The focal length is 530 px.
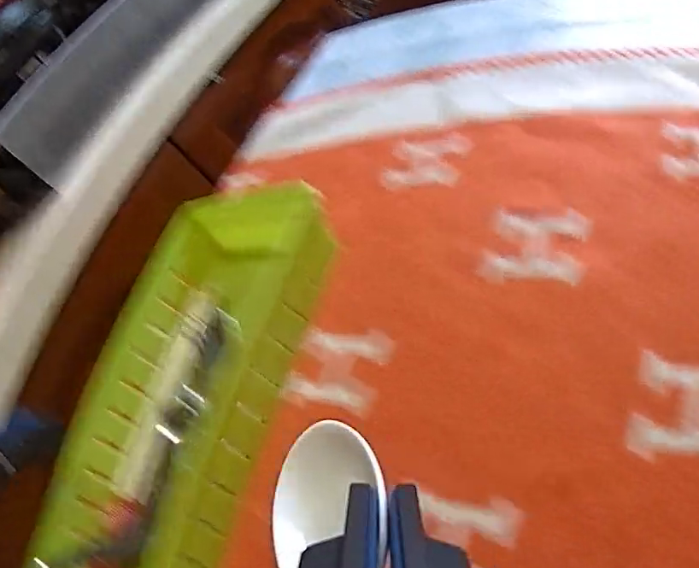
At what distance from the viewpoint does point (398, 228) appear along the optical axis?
306 millimetres

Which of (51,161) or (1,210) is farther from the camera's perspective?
(1,210)

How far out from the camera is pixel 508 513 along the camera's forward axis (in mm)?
182

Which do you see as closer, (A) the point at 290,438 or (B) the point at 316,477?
(B) the point at 316,477

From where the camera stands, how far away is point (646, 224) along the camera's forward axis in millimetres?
225

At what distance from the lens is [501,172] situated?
292 millimetres

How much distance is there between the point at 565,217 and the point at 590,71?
13.8cm

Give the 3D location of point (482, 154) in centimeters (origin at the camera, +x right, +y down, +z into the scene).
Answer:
(8.0, -8.2, 30.9)

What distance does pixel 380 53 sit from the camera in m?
0.47

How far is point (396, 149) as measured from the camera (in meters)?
0.35

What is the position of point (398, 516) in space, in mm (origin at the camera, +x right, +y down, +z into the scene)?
(10, 49, 102)

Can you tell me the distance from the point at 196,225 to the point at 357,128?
142 mm

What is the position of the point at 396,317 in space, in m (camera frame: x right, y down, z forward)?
(0.024, 0.017, 0.268)

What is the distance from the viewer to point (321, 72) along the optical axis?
50.2 centimetres

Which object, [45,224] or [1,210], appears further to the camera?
[1,210]

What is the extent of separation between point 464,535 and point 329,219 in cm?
22.1

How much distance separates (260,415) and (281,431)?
1.4 centimetres

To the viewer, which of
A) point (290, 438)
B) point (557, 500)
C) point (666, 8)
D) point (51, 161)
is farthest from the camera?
point (51, 161)

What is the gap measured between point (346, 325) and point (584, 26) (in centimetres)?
30.5

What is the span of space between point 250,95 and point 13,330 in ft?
1.22

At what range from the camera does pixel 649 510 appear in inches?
6.08

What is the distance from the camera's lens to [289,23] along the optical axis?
0.62 metres

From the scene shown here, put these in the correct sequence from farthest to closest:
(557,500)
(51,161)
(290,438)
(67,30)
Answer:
1. (67,30)
2. (51,161)
3. (290,438)
4. (557,500)
